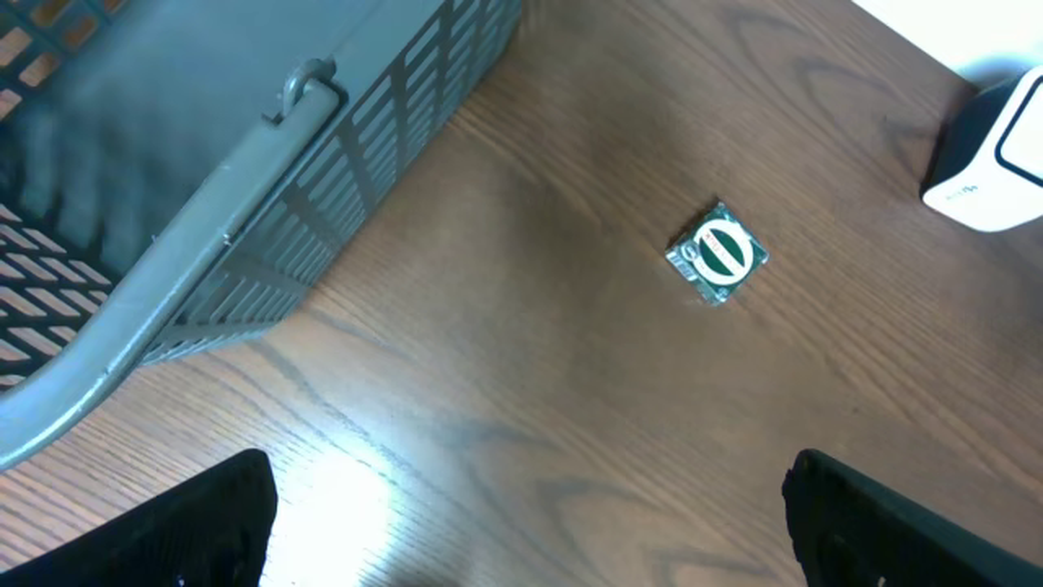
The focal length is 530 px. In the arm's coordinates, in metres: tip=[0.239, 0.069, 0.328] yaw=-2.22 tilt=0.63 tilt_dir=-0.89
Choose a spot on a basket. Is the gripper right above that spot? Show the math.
Basket: at (150, 292)
Going straight down, the gripper lands at: (449, 396)
Gap right in the image ≈ -0.100 m
Gap up in the image ≈ 0.043 m
Image right, in the arm's axes = (cos(yaw), sin(yaw)) = (cos(-2.22), sin(-2.22)) = (-0.605, -0.797)
Image up, in the arm's axes = (-sin(yaw), cos(yaw)) = (0.797, -0.605)
Move = gap right · image right + gap up · image up = -0.100 · (-0.605, -0.797) + 0.043 · (0.797, -0.605) = (0.095, 0.054) m
Target = tip + move = (0.239, 0.069) + (0.095, 0.054) = (0.334, 0.123) m
Length of the move = √(0.095² + 0.054²) = 0.109 m
Lined up (within 0.02 m)? 0.109 ≥ 0.02, so no
